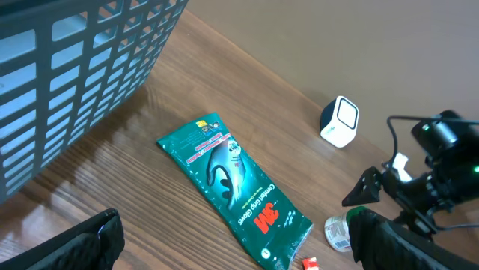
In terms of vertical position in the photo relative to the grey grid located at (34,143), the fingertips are further down.
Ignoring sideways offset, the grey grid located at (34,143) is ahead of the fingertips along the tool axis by 12.6 centimeters.
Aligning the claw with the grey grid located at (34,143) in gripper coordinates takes 19.1 centimeters left and 3.3 centimeters down.
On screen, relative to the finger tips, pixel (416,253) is lower.
